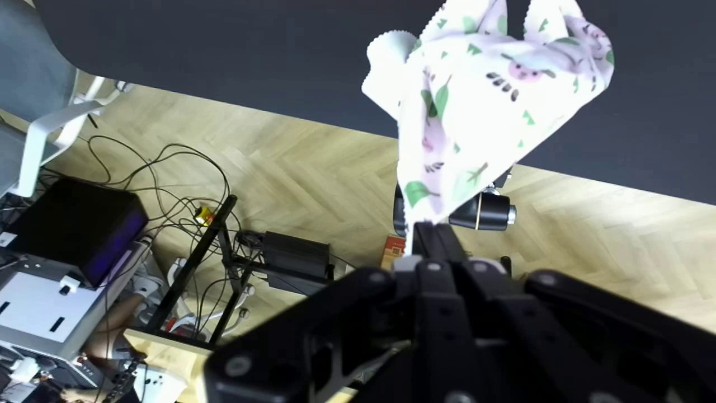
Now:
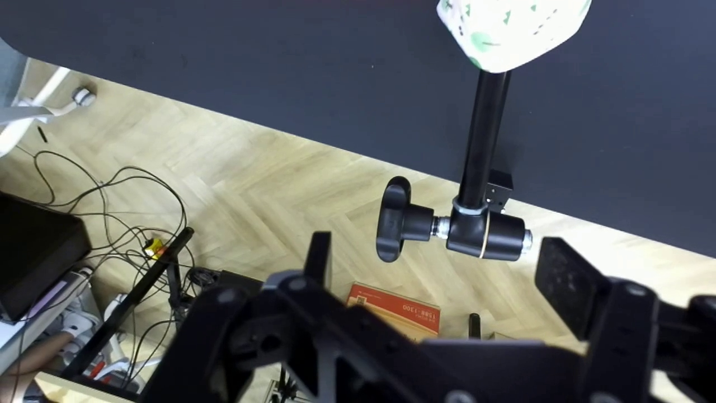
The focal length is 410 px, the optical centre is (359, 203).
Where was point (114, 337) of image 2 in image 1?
[180, 296]
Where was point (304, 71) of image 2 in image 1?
[325, 70]
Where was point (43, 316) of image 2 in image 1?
[117, 281]
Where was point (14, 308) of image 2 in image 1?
[92, 276]
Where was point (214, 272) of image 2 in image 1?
[259, 234]
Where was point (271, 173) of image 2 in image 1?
[302, 139]
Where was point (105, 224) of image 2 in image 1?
[157, 197]
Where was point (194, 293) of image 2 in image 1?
[244, 253]
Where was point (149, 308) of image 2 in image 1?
[205, 269]
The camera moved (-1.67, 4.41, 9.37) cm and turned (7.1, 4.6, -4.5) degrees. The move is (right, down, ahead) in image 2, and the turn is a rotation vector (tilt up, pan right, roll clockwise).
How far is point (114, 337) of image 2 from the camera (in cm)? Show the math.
In image 1: (180, 296)
Lens distortion: small
With the camera's turn undone = (180, 296) rotated by (-7.1, -4.6, 4.5) degrees = (122, 339)
Parallax in x = 122 - 114 = 8 px, too small to triangulate
Depth by eye: about 236.3 cm
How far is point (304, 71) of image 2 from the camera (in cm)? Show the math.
In image 1: (325, 70)
Lens distortion: small
With the camera's turn undone = (325, 70) rotated by (-7.1, -4.6, 4.5) degrees = (302, 120)
Parallax in y = 120 - 71 = 49 px
Pixels from centre = 120 - 203 = -83 px
Depth = (focal length * move down - pixels from centre * move ahead) / parallax = (410 * 4.41 - (-83) * 9.37) / 49 = (1808.1 - (-777.71)) / 49 = 2585.81 / 49 = 52.8 cm
